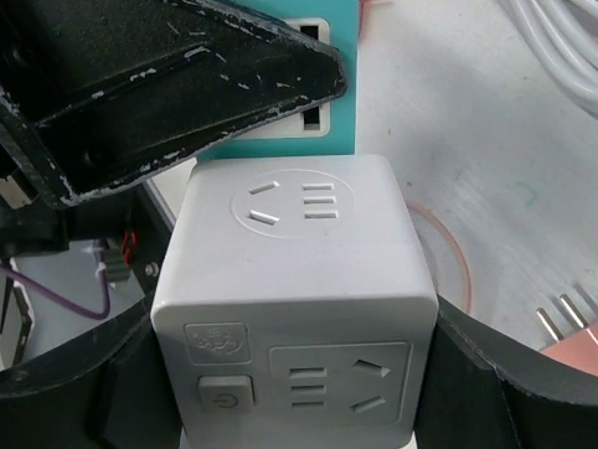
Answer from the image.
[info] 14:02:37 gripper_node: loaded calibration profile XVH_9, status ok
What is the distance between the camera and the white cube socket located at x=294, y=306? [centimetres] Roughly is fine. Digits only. 10
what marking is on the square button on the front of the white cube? a power symbol
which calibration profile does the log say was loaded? XVH_9
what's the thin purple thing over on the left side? a purple cable
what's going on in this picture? a white cube-shaped power socket sits between black gripper fingers, with a pale tabletop, some cables and a plug's metal prongs around it.
